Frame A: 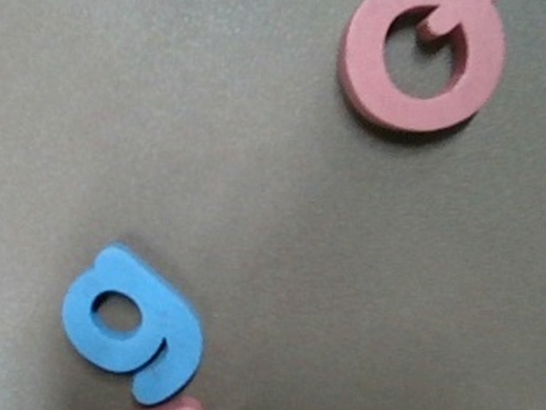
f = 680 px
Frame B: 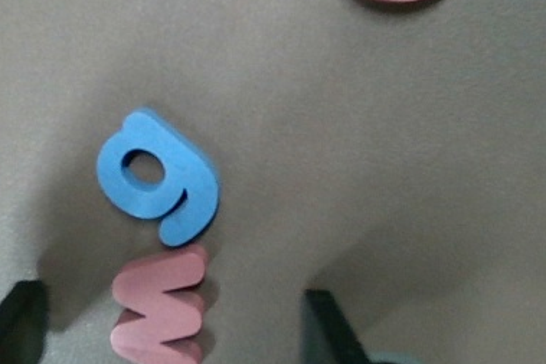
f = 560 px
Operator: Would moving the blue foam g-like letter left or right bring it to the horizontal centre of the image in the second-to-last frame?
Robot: right
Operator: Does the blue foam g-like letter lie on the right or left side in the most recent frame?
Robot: left
